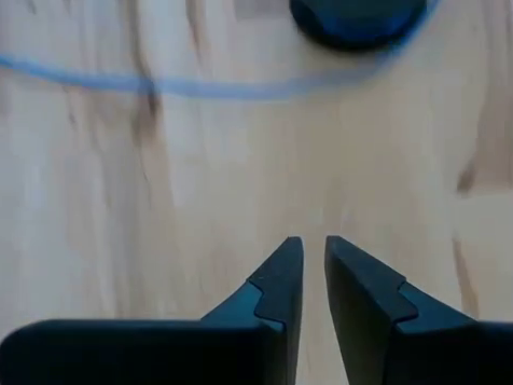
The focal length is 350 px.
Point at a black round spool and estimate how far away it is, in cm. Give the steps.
Pixel: (349, 25)
Endpoints: (299, 25), (415, 25)
Apparent span = 415 - 299 = 116 px
True span ≈ 5.7 cm
Depth = focal length × true span / apparent span = 350 × 5.7 / 116 = 17.2 cm
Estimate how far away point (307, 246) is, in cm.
16.9
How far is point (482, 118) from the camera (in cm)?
16.2
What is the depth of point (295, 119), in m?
0.173
